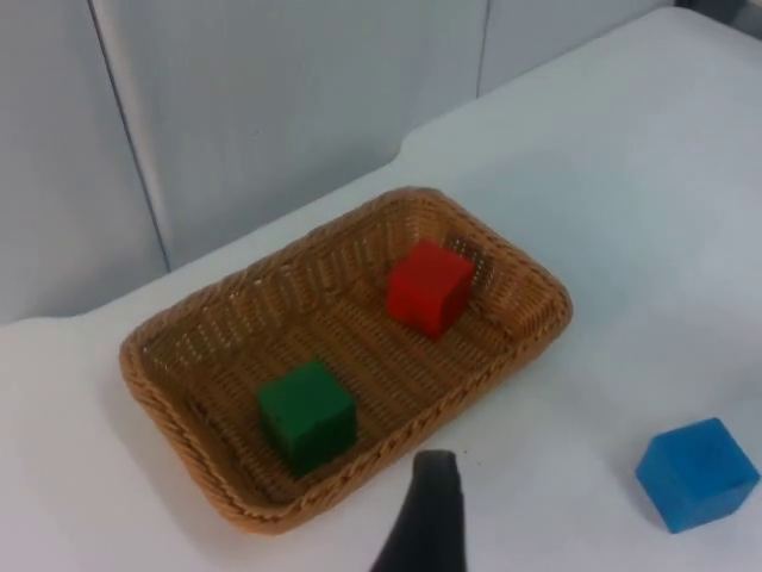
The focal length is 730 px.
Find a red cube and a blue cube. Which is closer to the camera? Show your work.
Red cube: pixel (430, 287), depth: about 54.9 cm
Blue cube: pixel (698, 472), depth: about 46.5 cm
Comparison: 46.5 < 54.9
Answer: blue cube
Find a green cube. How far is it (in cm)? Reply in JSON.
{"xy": [306, 415], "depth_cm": 47.2}
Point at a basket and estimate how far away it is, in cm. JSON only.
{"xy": [131, 365], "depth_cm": 49.5}
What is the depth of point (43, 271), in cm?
59.4
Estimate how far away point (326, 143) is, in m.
0.719
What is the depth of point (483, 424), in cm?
54.1
